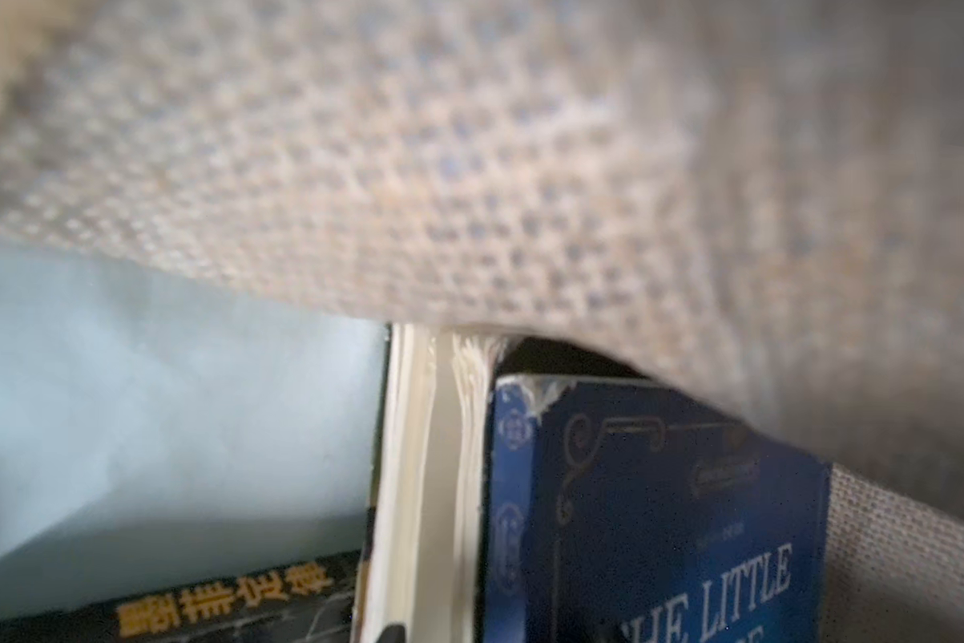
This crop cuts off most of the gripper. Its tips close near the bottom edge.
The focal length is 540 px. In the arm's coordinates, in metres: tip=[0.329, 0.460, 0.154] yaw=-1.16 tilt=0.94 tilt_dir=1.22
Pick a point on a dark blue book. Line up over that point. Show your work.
Dark blue book: pixel (657, 515)
Spot straight below the gripper: (484, 637)
Error right in the image ≈ 0.020 m
Error up in the image ≈ 0.019 m
Image right, in the arm's axes = (cos(yaw), sin(yaw)) = (cos(-1.16), sin(-1.16)) = (0.399, -0.917)
Image up, in the arm's axes = (-sin(yaw), cos(yaw)) = (0.917, 0.399)
Move = error right × image right + error up × image up = 0.020 × (0.399, -0.917) + 0.019 × (0.917, 0.399) = (0.025, -0.011) m
Target = tip + move = (0.329, 0.460) + (0.025, -0.011) = (0.354, 0.449) m
Distance to move = √(0.025² + (-0.011)²) = 0.027 m
Lined up to begin with (within 0.02 m)? 0.027 ≥ 0.02, so no
